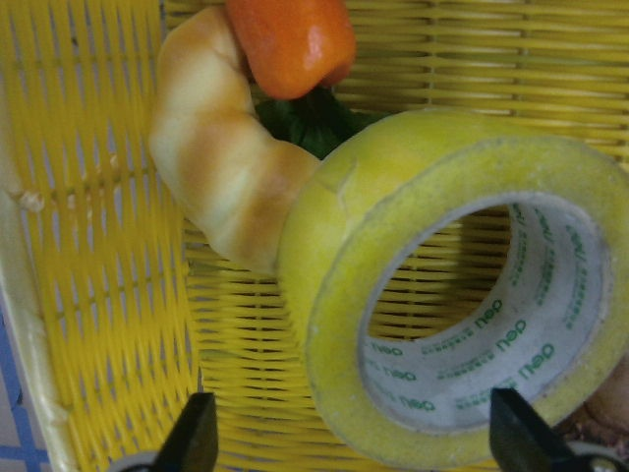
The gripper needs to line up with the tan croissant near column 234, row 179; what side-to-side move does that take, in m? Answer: left by 0.040 meters
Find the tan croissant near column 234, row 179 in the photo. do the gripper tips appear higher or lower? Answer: lower
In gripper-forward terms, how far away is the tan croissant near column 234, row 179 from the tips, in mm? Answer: around 8 millimeters
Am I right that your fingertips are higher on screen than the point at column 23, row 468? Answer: yes
